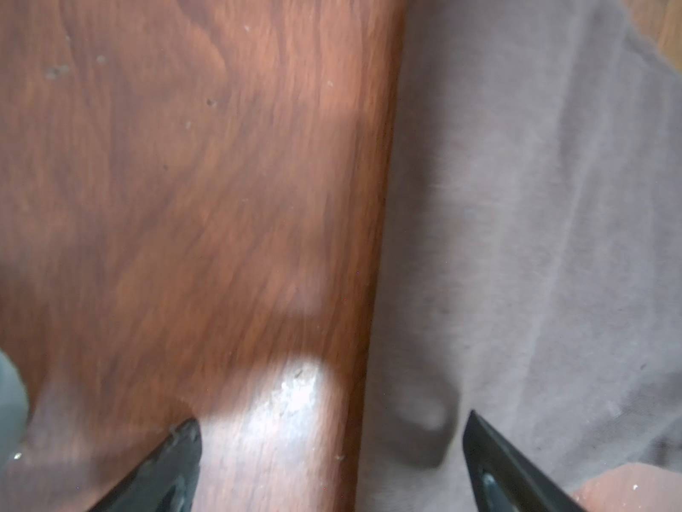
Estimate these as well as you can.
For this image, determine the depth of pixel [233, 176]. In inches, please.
3.5 inches.
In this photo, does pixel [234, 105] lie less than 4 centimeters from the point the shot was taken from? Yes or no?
No.
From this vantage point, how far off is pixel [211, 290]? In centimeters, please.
8.9 centimeters.
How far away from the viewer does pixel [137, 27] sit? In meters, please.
0.074 meters.
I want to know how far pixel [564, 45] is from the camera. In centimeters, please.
10.1 centimeters.
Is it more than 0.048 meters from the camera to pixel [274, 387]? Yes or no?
Yes.
